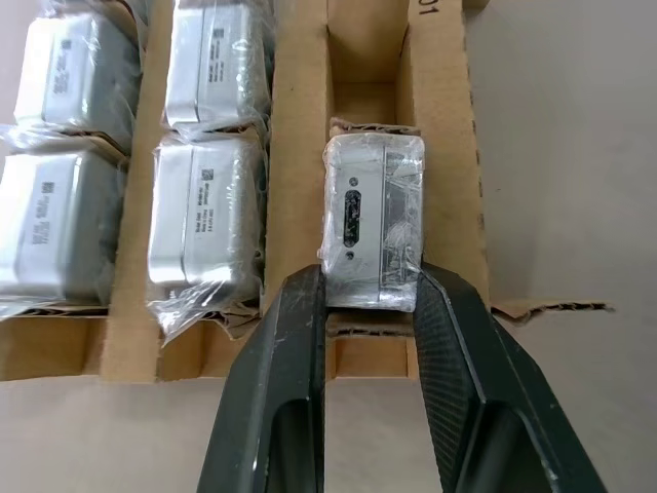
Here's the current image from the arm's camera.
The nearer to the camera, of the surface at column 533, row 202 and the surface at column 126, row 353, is the surface at column 126, row 353.
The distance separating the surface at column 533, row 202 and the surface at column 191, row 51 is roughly 12.3 cm.
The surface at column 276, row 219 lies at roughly 11.5 cm from the camera.
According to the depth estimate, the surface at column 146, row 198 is 11.9 cm from the camera.
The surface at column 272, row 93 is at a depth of 12.5 cm.
